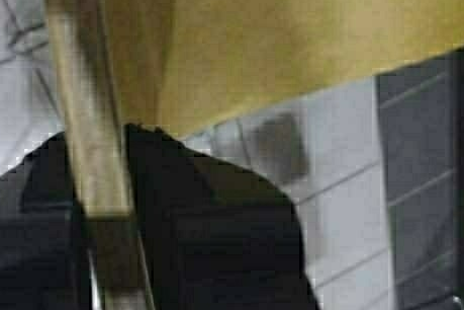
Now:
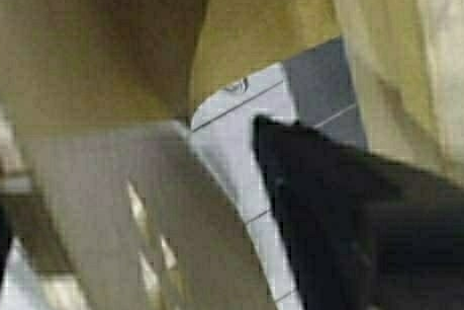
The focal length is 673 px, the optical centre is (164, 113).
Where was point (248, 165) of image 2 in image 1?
hidden
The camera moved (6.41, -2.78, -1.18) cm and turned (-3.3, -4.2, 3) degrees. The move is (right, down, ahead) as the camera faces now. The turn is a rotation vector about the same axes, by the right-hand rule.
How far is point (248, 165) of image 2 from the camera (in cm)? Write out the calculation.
Same point in image 1: hidden, so can't triangulate
Depth by eye ≈ 125.6 cm
